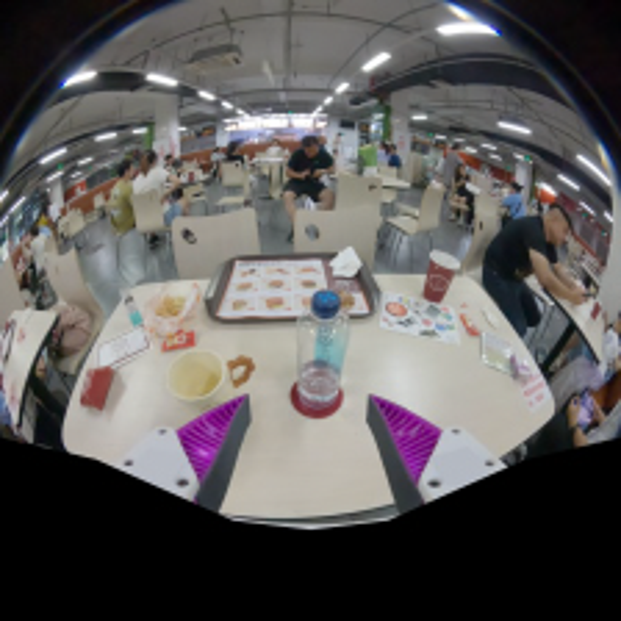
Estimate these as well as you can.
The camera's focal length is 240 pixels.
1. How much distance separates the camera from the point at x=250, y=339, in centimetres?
49.7
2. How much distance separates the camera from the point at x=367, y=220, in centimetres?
88.1
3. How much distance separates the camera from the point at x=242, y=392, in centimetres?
39.9
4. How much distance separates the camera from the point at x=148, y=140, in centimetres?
398.7
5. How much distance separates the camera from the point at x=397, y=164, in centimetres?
385.5
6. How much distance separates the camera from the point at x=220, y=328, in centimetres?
51.9
